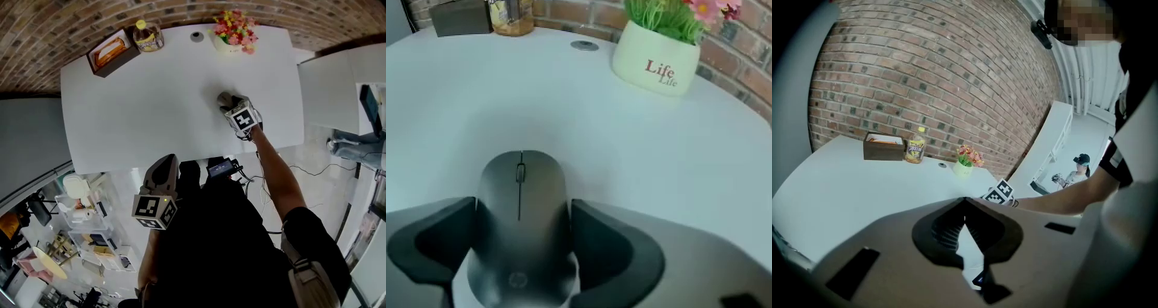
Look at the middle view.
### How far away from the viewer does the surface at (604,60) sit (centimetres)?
25.8 centimetres

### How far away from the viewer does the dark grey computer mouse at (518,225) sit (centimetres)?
7.6 centimetres

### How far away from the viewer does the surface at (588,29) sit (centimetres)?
33.3 centimetres

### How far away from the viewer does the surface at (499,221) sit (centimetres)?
7.4 centimetres

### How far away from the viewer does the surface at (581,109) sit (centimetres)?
17.8 centimetres

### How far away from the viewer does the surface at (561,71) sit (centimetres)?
21.6 centimetres

